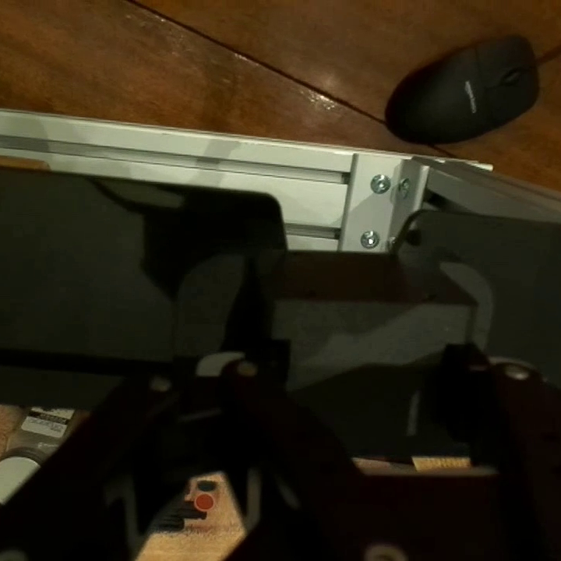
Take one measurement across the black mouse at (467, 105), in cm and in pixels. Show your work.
Real size ~ 5.9 cm
Opposite edges: (447, 57), (480, 134)
Size in the image = sqrt((480 - 447)**2 + (134 - 57)**2) = 84 px
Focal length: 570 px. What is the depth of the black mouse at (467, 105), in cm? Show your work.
Distance = focal length * real size / size in the image = 570 * 5.9 / 84 = 40.0 cm
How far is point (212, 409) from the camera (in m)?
0.118
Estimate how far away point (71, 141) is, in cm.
38.7
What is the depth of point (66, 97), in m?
0.416
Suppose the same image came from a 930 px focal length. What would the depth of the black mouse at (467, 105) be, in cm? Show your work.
Distance = focal length * real size / size in the image = 930 * 5.9 / 84 = 65.3 cm
